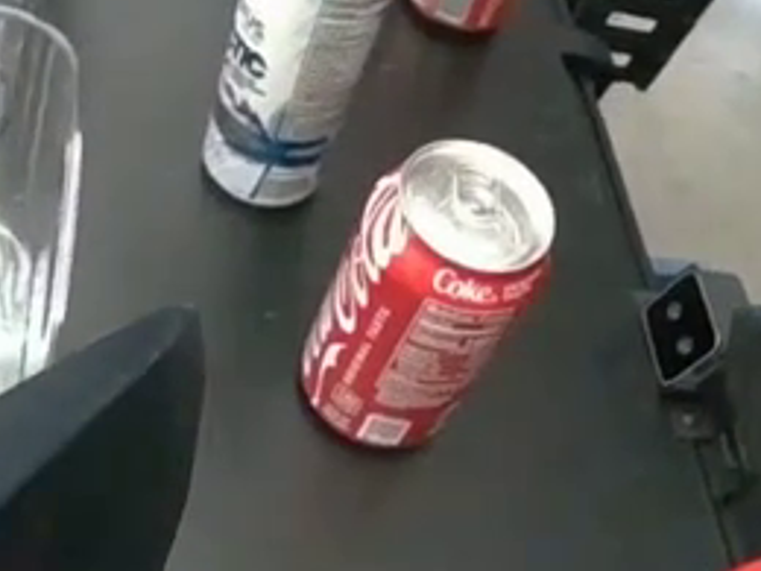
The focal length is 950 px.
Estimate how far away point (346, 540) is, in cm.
35.7
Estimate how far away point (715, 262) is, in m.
1.761
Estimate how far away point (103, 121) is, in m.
0.454
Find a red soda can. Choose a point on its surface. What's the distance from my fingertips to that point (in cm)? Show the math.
Where the fingertips would meet: at (482, 349), depth ≈ 11.0 cm
Red soda can: at (440, 267), depth ≈ 30.1 cm
Ahead = object depth − fingertip depth = 30.1 − 11.0 = 19.1 cm
Right of the fingertips ≈ 0.4 cm
Down from the fingertips ≈ 0.8 cm
Total distance = √(ahead² + right² + down²) = √(19.1² + 0.4² + 0.8²) = 19.1 cm
